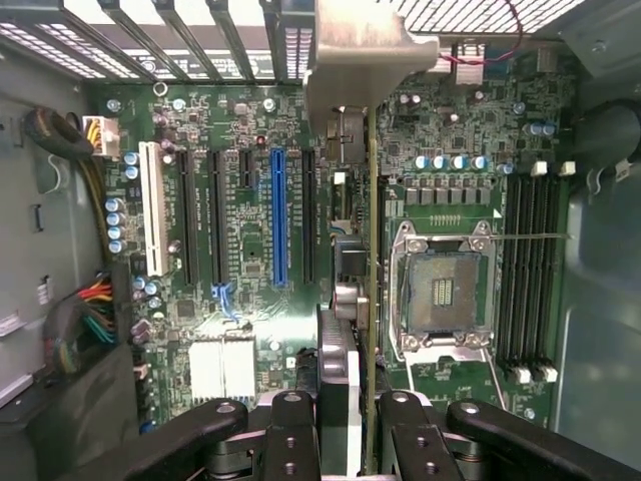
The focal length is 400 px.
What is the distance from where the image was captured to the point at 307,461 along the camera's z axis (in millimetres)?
77

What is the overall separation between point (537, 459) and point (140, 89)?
0.906 feet

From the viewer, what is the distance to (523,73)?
26.1 cm

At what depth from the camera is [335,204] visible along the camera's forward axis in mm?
266

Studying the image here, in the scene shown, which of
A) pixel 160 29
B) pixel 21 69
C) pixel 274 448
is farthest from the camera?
pixel 21 69

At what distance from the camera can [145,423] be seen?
0.932 ft

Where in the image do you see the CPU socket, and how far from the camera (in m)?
[442,292], 0.283 m

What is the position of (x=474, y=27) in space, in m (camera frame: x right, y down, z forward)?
(0.085, -0.120, 0.215)

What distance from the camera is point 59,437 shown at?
179 millimetres

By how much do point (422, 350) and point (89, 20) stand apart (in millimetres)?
267

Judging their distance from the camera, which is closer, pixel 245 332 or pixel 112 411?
pixel 112 411

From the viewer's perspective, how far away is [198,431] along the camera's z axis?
8.8cm

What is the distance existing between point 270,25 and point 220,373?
0.727ft

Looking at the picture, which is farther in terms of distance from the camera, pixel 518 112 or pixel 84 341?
pixel 518 112

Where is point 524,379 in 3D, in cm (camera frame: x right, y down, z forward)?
(14.7, 9.6, 28.0)

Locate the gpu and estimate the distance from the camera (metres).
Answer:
(372, 292), 0.124 metres

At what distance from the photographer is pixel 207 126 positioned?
259 millimetres

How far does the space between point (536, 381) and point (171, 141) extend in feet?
1.00

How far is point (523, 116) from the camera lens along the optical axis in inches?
10.66
